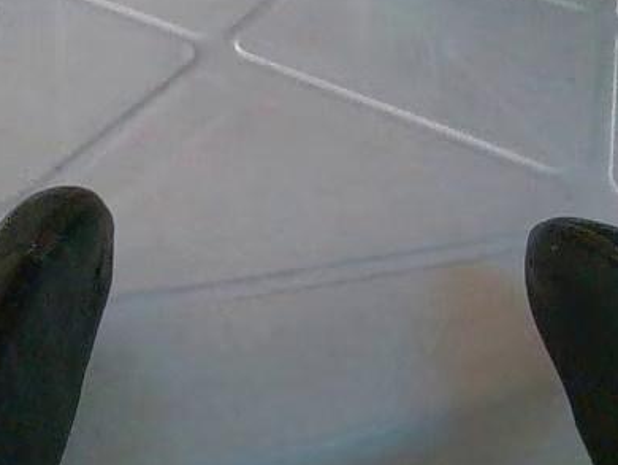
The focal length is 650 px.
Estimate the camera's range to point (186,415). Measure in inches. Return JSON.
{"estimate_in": 3.8}
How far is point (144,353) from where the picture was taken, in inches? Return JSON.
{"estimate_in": 4.1}
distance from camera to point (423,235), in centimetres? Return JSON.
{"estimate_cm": 13.2}
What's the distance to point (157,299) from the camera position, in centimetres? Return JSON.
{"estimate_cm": 11.2}
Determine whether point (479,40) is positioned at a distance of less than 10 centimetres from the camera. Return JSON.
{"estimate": false}
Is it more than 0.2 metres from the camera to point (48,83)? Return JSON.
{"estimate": false}
